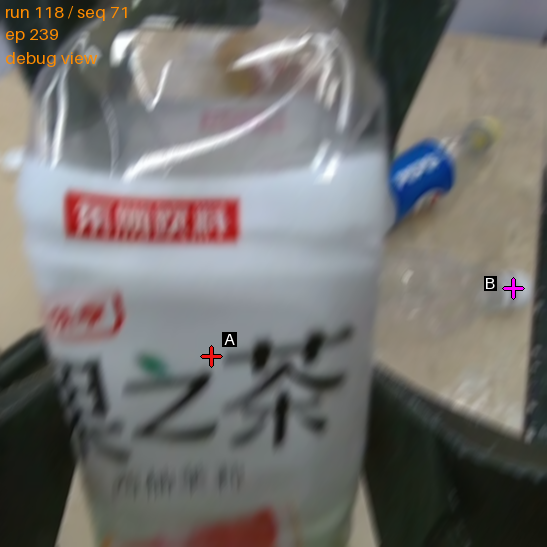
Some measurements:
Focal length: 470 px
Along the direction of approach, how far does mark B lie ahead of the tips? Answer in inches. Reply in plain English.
Roughly 6.3 in.
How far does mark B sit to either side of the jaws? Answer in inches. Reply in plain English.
Close to 8.7 in right.
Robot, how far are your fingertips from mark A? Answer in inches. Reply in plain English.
About 2.7 in from mark A.
